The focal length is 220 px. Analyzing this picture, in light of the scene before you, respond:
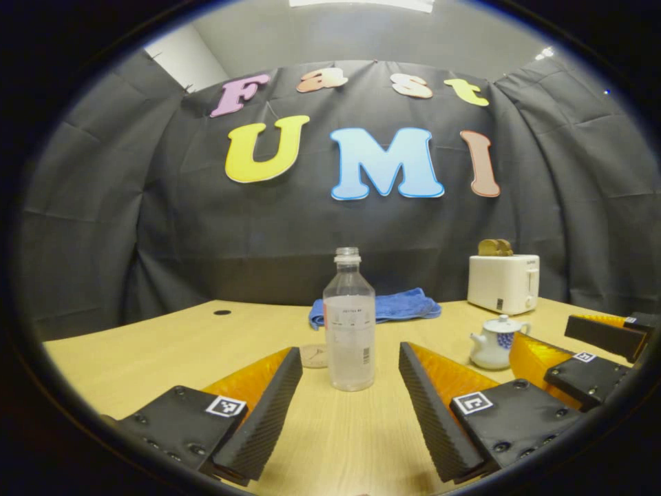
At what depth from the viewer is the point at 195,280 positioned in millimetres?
748

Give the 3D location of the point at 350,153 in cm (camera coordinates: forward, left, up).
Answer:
(68.5, -6.5, 36.4)

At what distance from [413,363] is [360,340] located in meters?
0.134

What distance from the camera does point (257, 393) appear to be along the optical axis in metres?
0.079

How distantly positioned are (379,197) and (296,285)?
1.388 ft

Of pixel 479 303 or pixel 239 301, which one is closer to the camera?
pixel 479 303

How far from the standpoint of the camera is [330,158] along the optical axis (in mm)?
712

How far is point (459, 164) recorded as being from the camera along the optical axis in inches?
25.52

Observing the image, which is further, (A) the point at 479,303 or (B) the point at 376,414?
(A) the point at 479,303

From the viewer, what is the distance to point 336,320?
9.21 inches

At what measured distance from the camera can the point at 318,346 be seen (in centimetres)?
38.5

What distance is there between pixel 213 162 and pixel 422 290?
3.178 ft

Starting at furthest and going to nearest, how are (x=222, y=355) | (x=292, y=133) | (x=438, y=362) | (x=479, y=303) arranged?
1. (x=292, y=133)
2. (x=479, y=303)
3. (x=222, y=355)
4. (x=438, y=362)

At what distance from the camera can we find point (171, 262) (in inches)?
29.50

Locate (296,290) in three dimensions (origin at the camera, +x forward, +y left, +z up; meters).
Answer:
(0.708, 0.114, -0.158)

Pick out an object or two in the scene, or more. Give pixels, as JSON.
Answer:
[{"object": "pale wooden desk", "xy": [164, 344]}]

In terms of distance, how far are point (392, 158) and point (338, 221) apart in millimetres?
310

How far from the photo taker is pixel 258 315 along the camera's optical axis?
60.5cm
